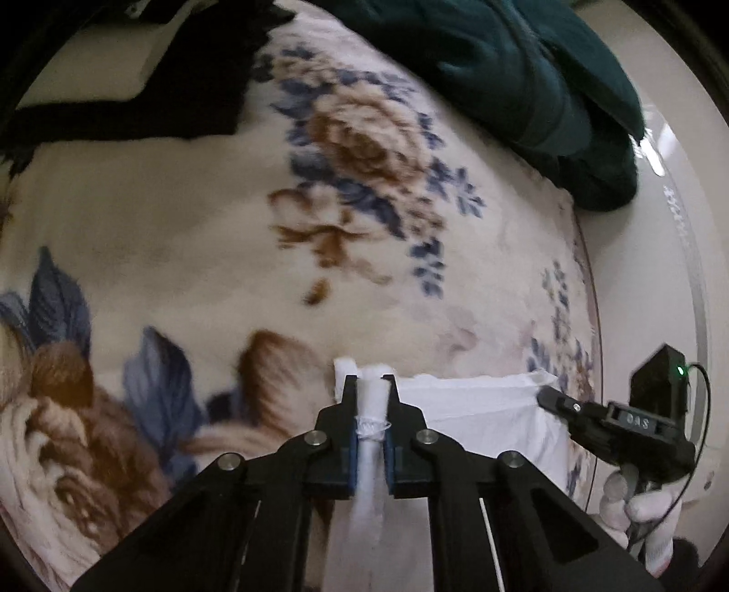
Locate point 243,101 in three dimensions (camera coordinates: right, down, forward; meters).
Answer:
(-0.071, -0.117, 0.117)

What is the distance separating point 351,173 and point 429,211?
6.8 centimetres

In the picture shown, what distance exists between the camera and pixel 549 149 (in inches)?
11.88

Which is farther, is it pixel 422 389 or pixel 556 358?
pixel 556 358

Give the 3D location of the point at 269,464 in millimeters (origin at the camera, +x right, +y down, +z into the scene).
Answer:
(-28, 46, 68)

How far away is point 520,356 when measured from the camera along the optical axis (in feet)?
0.80

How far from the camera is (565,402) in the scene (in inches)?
8.23

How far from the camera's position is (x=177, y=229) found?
0.346ft

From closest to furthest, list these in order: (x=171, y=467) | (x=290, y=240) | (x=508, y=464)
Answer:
(x=508, y=464) < (x=171, y=467) < (x=290, y=240)

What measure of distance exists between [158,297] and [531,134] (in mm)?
412

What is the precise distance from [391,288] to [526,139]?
1.003ft

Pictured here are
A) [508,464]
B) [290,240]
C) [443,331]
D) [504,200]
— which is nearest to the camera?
[508,464]

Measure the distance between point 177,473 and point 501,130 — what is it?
432mm

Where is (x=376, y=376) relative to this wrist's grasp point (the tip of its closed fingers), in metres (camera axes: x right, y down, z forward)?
(0.006, 0.005, 0.021)

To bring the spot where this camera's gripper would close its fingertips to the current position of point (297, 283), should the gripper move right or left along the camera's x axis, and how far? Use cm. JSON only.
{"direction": "left", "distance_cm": 3.5}

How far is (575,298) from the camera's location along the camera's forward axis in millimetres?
391

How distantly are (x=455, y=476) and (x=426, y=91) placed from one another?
32.4 cm

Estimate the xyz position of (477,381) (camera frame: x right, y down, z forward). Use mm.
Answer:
(84, 58, 194)

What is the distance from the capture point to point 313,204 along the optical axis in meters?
0.15

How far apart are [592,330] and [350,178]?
601 millimetres

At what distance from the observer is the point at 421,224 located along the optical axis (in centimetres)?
19.2

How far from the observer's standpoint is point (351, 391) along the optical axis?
108 millimetres

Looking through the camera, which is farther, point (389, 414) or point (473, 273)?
point (473, 273)

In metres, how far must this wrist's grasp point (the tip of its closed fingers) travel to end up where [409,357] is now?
0.04

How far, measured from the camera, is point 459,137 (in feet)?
0.81

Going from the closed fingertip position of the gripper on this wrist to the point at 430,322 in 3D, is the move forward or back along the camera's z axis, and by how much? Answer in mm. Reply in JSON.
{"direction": "forward", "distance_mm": 51}

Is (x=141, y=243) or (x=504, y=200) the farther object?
(x=504, y=200)
